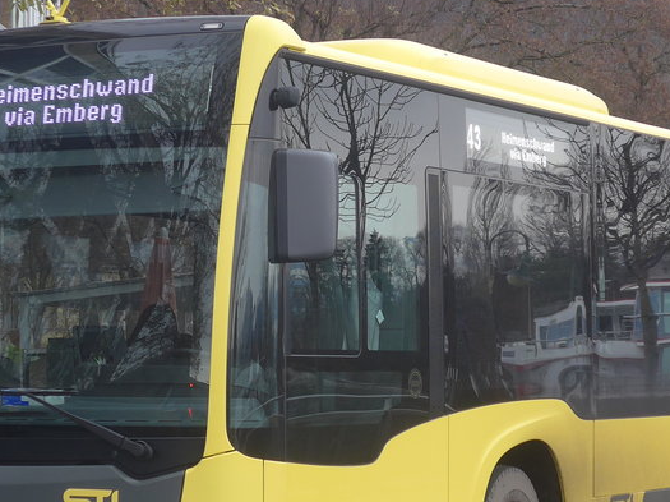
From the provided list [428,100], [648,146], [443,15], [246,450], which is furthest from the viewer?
[443,15]

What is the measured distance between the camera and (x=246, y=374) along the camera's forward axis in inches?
288

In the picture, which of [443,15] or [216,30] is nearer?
[216,30]

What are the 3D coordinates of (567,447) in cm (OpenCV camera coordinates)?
(129, 109, 954)

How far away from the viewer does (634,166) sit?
10.7 m

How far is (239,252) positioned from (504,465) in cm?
248

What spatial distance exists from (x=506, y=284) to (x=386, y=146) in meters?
1.25

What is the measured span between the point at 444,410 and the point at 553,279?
58.5 inches

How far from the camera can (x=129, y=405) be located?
736 centimetres

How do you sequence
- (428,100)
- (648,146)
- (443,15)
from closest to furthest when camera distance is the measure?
(428,100) → (648,146) → (443,15)

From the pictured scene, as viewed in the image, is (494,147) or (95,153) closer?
(95,153)

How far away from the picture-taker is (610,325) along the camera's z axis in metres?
10.2

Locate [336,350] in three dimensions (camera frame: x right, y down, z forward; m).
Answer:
(0.01, 0.45, 7.83)

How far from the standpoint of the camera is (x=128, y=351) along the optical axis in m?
7.40

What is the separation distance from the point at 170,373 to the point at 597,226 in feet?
12.2

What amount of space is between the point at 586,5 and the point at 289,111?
27.0 m

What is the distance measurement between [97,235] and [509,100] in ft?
9.40

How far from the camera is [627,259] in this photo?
34.3 feet

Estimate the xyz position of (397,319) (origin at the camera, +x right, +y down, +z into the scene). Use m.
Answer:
(0.30, 0.33, 8.25)

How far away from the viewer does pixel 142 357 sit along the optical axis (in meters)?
7.38

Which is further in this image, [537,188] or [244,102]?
[537,188]

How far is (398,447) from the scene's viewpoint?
8147 millimetres

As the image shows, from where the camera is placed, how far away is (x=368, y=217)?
26.8 ft
